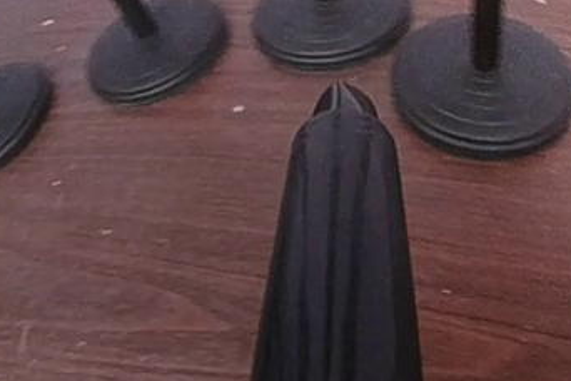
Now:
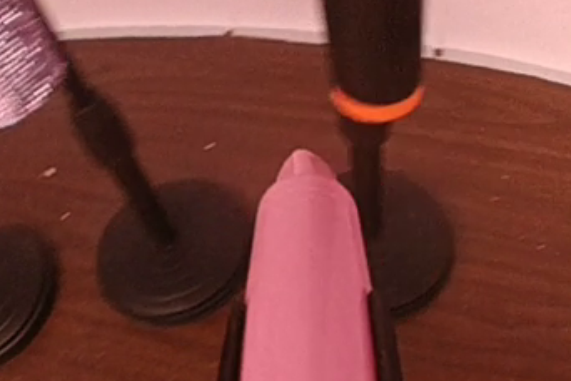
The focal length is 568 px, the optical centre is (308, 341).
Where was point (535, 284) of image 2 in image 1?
hidden
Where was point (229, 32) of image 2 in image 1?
out of view
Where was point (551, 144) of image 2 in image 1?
out of view
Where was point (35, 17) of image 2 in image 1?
out of view
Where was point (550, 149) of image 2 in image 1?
out of view
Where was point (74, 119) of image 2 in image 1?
out of view
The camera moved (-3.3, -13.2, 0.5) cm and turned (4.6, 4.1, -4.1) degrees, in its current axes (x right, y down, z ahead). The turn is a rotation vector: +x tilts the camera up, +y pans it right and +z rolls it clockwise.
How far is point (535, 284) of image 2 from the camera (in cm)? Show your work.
In image 1: hidden, so can't triangulate
Estimated depth ~ 34.1 cm
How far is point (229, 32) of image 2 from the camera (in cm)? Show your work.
In image 1: out of view, so can't triangulate
Estimated depth ~ 47.8 cm
